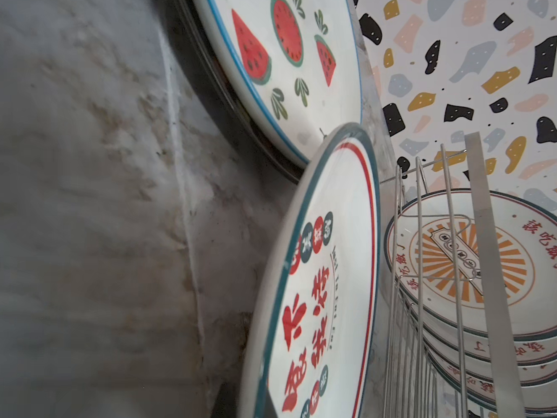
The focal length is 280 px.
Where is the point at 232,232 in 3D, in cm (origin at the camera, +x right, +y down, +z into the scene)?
(-2.6, 1.3, 15.2)

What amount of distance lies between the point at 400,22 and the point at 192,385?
54.3cm

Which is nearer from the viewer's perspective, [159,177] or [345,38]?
[159,177]

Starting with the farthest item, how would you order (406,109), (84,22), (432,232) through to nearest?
(406,109)
(432,232)
(84,22)

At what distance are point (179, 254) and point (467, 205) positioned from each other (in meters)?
0.377

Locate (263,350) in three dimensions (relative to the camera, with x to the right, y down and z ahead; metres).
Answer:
(-0.004, 0.031, 0.064)

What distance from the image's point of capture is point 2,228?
7.0cm

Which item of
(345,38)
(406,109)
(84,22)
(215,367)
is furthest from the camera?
(406,109)

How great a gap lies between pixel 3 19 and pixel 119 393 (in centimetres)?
11.8

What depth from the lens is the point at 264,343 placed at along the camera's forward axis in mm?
64

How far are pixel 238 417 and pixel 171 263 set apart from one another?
0.230 feet

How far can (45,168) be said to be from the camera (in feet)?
0.270

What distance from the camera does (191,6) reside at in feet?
0.371

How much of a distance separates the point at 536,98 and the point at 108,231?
0.626 metres

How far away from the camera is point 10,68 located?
0.261 feet

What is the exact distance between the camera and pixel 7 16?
0.082m

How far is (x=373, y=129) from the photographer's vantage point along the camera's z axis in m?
0.451

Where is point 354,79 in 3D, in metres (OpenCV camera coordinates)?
(0.065, -0.106, 0.278)

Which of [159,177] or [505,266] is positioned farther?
[505,266]

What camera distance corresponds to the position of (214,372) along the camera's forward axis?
0.411 feet

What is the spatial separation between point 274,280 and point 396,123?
57.5cm

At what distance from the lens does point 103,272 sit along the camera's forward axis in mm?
91

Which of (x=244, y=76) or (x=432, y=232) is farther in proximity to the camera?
(x=432, y=232)
